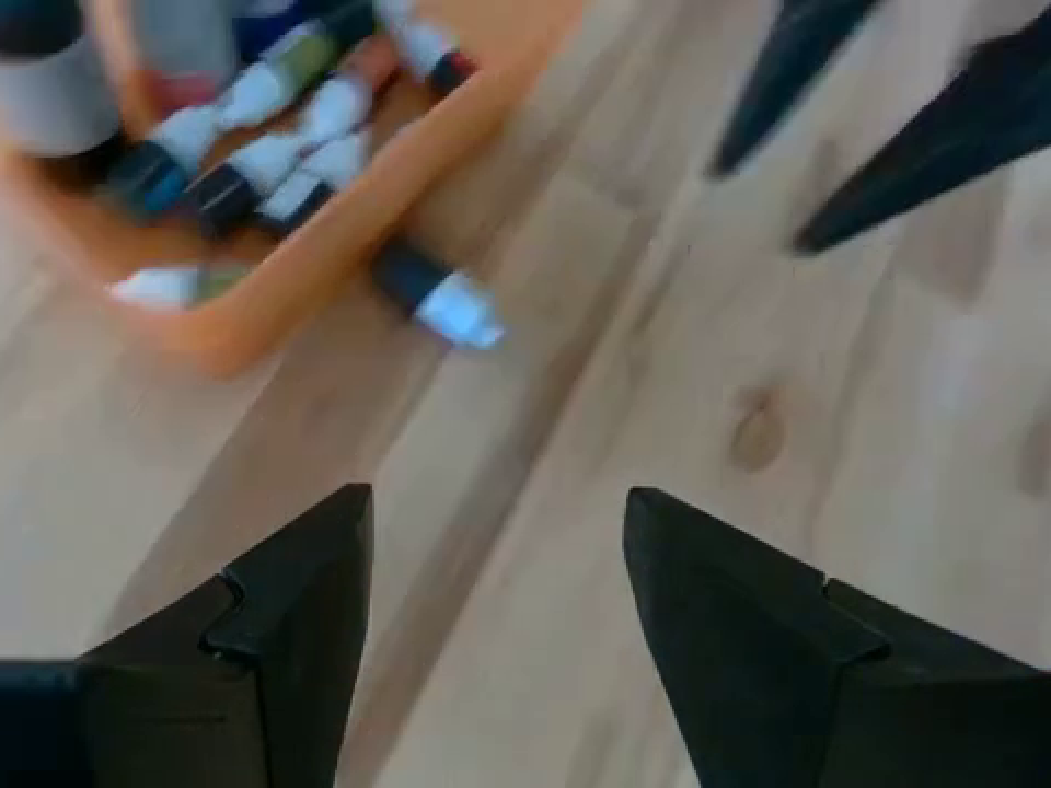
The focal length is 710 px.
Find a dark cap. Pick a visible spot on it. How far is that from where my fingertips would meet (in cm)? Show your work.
Where the fingertips would meet: pixel (513, 524), depth ≈ 11.0 cm
Dark cap: pixel (226, 198), depth ≈ 22.3 cm
Ahead = object depth - fingertip depth = 22.3 - 11.0 = 11.3 cm
Right of the fingertips ≈ -8.0 cm
Down from the fingertips ≈ -8.3 cm
Distance = √(ahead² + right² + down²) = √(11.3² + (-8.0)² + (-8.3)²) = 16.1 cm
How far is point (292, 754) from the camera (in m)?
0.07
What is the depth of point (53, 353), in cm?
21.7
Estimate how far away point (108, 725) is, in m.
0.04
